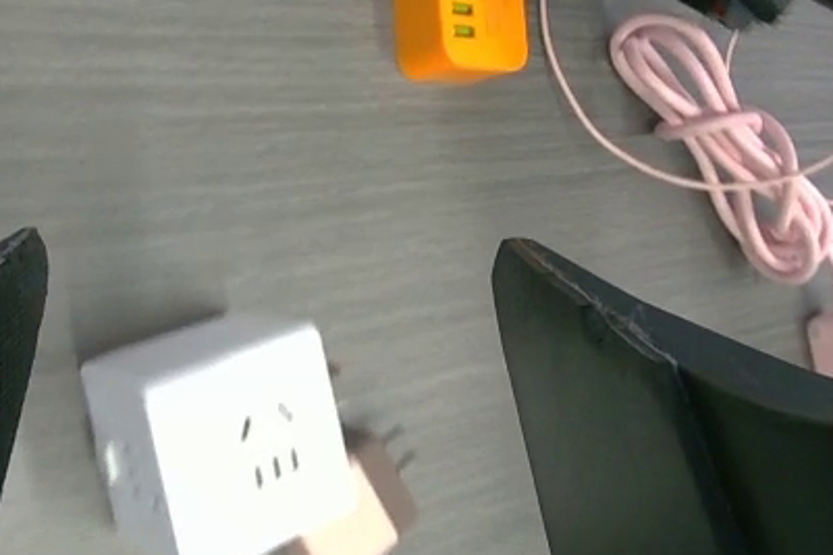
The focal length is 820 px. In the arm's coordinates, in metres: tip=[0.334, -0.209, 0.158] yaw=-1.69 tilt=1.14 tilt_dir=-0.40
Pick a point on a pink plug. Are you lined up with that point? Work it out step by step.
Pink plug: at (362, 535)
Going straight down, the gripper lands at: (59, 282)
Error right in the image ≈ 0.106 m
Error up in the image ≈ -0.088 m
Image right, in the arm's axes = (cos(yaw), sin(yaw)) = (cos(-1.69), sin(-1.69)) = (-0.119, -0.993)
Image up, in the arm's axes = (-sin(yaw), cos(yaw)) = (0.993, -0.119)
Move = error right × image right + error up × image up = 0.106 × (-0.119, -0.993) + (-0.088) × (0.993, -0.119) = (-0.100, -0.095) m
Target = tip + move = (0.334, -0.209) + (-0.100, -0.095) = (0.234, -0.304) m
Length of the move = √((-0.100)² + (-0.095)²) = 0.138 m
Lined up (within 0.02 m)? 0.138 ≥ 0.02, so no
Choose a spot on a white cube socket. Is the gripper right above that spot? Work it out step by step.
White cube socket: at (223, 477)
Going straight down, the gripper lands at: (59, 282)
Error right in the image ≈ 0.033 m
Error up in the image ≈ -0.055 m
Image right, in the arm's axes = (cos(yaw), sin(yaw)) = (cos(-1.69), sin(-1.69)) = (-0.119, -0.993)
Image up, in the arm's axes = (-sin(yaw), cos(yaw)) = (0.993, -0.119)
Move = error right × image right + error up × image up = 0.033 × (-0.119, -0.993) + (-0.055) × (0.993, -0.119) = (-0.059, -0.026) m
Target = tip + move = (0.334, -0.209) + (-0.059, -0.026) = (0.275, -0.235) m
Length of the move = √((-0.059)² + (-0.026)²) = 0.064 m
Lined up (within 0.02 m)? 0.064 ≥ 0.02, so no
